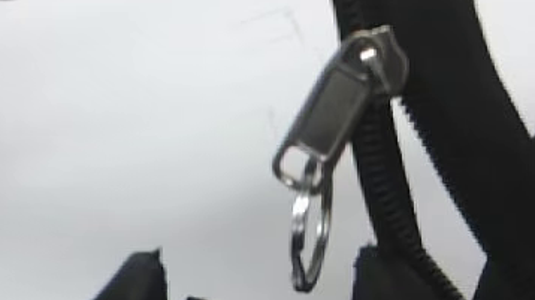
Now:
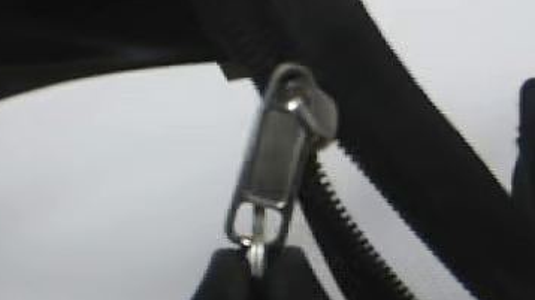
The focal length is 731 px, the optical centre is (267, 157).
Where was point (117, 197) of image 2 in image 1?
[97, 151]
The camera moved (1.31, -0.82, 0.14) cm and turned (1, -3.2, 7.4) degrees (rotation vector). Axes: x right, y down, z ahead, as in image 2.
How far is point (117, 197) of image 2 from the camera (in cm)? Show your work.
Same point in image 1: (97, 151)
Lens distortion: small
Corrected for the turn = (97, 151) rotated by (-1, 3.2, -7.4) degrees = (141, 183)
Shift in x = 141 - 117 = 24 px
Pixels from centre = 141 - 267 = -126 px
Depth = (focal length * move right - pixels from centre * move ahead) / shift = (731 * 1.31 - (-126) * 0.14) / 24 = (957.61 - (-17.64)) / 24 = 975.25 / 24 = 40.6 cm
